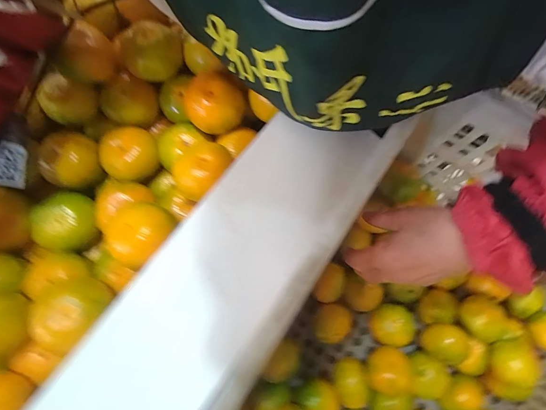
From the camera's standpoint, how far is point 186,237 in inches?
11.88

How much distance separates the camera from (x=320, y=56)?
20.1 cm

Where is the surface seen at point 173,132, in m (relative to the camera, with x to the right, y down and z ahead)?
(-0.117, -0.087, 0.390)

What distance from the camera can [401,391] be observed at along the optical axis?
1.463ft

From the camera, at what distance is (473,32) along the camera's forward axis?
0.17 metres

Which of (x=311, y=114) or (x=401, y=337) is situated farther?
(x=401, y=337)

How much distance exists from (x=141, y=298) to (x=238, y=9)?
0.815 feet

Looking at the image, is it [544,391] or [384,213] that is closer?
[384,213]

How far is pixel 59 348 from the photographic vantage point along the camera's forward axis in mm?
306

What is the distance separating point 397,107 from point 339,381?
1.361 feet

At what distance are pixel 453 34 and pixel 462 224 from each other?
142 mm

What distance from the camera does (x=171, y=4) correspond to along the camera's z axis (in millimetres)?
267

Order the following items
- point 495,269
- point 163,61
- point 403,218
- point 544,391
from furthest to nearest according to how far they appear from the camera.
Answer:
point 544,391
point 163,61
point 403,218
point 495,269

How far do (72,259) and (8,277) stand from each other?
7.9cm

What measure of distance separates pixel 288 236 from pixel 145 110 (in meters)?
0.26

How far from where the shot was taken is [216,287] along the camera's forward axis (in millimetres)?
289

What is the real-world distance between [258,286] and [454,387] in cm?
38.7

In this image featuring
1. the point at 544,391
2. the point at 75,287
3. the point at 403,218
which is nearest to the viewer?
the point at 403,218

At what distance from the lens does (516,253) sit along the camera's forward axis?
8.33 inches

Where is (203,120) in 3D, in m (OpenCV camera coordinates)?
(-0.076, -0.094, 0.359)

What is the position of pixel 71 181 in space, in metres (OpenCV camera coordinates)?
(-0.229, -0.028, 0.385)

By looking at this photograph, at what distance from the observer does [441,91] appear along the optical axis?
8.56 inches

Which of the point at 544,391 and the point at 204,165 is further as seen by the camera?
the point at 544,391
